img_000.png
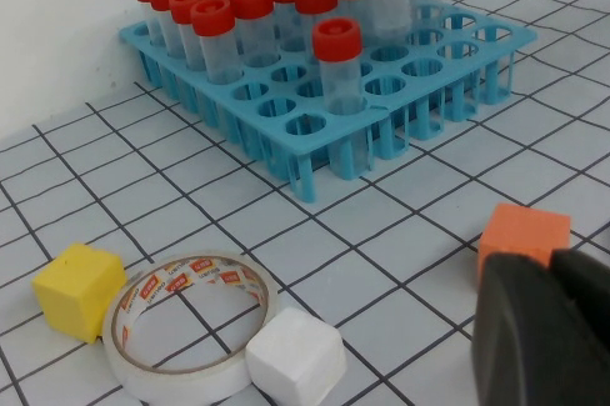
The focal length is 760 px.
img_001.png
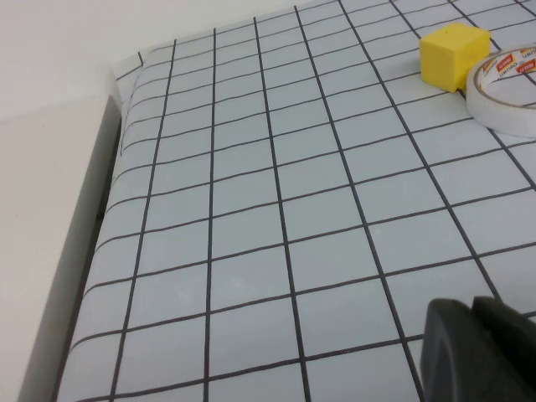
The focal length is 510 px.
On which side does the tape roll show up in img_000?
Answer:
left
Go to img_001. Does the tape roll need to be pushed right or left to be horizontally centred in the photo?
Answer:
left
